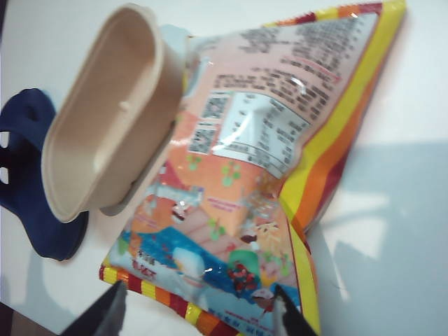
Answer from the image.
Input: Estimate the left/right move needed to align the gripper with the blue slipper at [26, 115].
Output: 24.7 centimetres left
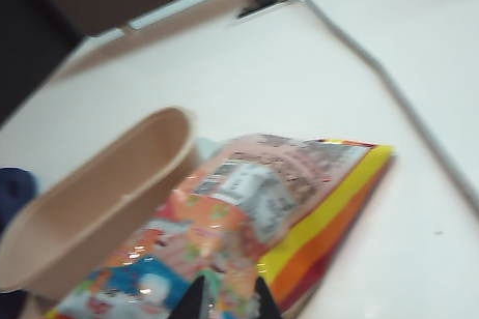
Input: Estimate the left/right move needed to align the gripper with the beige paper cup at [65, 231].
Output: 17.8 centimetres left
